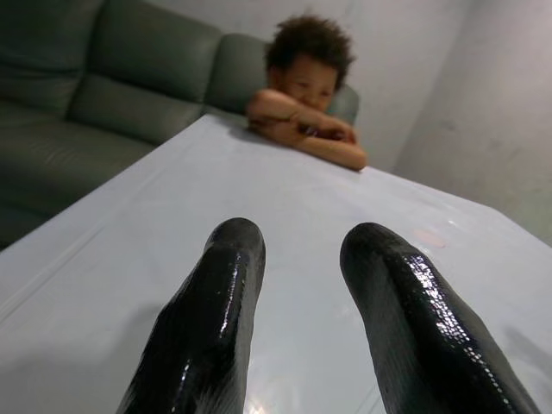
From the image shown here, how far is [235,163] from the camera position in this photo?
1.719 ft

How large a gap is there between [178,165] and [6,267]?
0.858 ft

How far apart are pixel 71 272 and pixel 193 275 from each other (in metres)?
0.164

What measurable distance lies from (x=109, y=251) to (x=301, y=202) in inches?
10.40

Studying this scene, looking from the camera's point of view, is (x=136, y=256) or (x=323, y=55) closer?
(x=136, y=256)

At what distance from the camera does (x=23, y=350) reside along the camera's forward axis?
147mm

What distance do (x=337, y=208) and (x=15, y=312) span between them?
1.241ft

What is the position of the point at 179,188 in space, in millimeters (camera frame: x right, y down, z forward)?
(-106, -18, 368)

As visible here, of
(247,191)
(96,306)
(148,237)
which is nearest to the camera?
(96,306)

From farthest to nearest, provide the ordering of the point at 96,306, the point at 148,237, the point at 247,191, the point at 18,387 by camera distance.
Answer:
the point at 247,191
the point at 148,237
the point at 96,306
the point at 18,387

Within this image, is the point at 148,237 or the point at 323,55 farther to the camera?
the point at 323,55

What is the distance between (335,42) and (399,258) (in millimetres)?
837

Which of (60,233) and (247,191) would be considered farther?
(247,191)

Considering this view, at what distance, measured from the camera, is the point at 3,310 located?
162mm

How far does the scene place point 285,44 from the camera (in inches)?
32.50

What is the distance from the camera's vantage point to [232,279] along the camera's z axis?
0.068 metres

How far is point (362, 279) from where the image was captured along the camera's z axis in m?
0.090

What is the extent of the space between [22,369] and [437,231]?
0.534m

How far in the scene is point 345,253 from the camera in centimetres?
10.3

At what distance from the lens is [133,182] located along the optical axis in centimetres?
34.3

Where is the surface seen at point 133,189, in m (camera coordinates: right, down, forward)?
(-0.138, -0.015, 0.328)

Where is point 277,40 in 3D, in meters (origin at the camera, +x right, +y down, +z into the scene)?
(-0.008, -0.398, 0.840)

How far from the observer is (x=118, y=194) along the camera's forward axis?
0.309 meters
